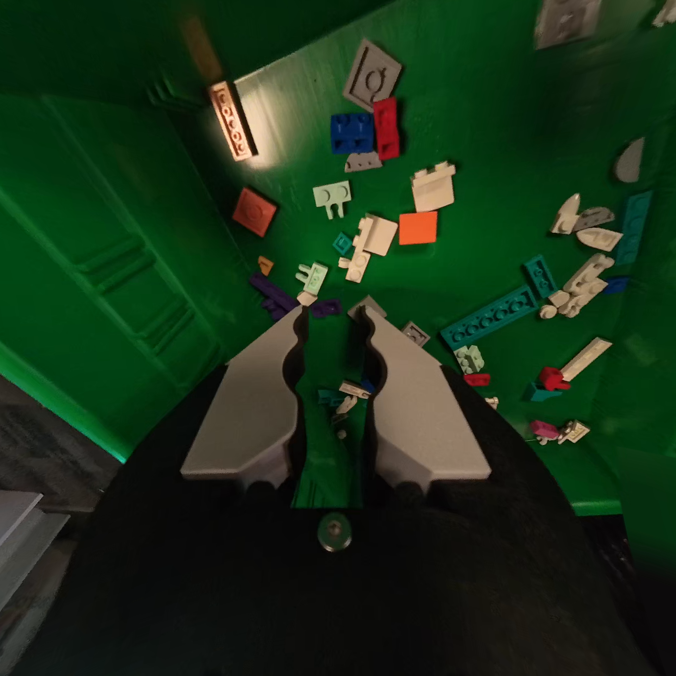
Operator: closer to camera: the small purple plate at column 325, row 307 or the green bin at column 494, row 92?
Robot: the green bin
